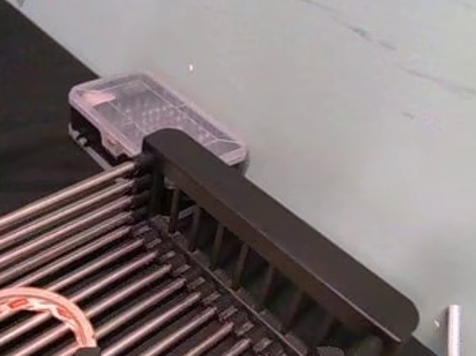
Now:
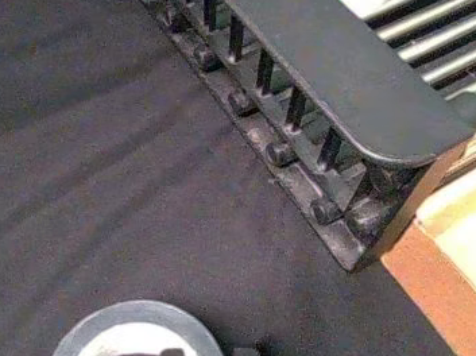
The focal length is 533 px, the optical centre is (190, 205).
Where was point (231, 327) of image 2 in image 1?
out of view
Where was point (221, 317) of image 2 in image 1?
out of view
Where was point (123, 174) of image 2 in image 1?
out of view
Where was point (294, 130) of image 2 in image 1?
out of view
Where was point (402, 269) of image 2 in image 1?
out of view
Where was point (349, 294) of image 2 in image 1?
out of view
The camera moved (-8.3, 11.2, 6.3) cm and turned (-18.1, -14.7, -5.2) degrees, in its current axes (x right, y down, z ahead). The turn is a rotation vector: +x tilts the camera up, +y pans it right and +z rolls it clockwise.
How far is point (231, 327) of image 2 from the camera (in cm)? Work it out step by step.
In image 1: out of view, so can't triangulate
Depth by eye ≈ 20.0 cm
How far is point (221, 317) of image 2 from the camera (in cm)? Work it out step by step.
In image 1: out of view, so can't triangulate
Depth by eye ≈ 20.2 cm
